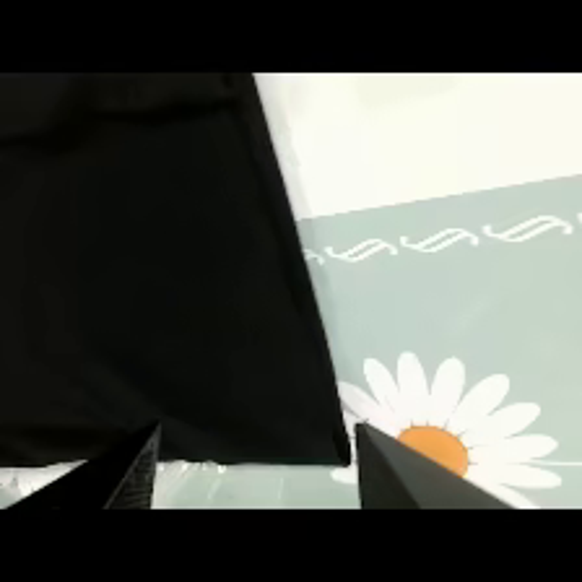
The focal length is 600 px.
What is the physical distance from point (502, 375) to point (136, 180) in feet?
0.678

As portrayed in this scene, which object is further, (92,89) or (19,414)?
(19,414)

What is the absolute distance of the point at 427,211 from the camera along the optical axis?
264 mm

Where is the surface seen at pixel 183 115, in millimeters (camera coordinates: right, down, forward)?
(-33, -98, 282)

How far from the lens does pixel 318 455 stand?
348 millimetres

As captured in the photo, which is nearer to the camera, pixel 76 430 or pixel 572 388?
pixel 572 388

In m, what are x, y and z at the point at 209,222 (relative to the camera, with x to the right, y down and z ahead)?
(-0.022, -0.052, 0.306)

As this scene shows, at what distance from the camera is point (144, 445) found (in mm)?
172

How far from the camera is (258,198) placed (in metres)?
0.289

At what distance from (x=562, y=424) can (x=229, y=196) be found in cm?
19.3

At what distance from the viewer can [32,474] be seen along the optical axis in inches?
18.60

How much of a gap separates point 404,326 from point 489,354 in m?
0.041

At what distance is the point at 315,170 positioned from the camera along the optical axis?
0.902 ft

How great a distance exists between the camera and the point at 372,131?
25.7cm

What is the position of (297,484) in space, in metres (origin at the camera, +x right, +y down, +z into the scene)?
(0.028, 0.100, 0.369)

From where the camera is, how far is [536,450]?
292 millimetres

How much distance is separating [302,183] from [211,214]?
0.168 ft

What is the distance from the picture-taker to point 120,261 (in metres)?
0.341

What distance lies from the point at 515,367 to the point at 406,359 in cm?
5.0

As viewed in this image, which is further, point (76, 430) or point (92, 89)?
point (76, 430)

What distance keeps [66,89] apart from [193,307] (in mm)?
129
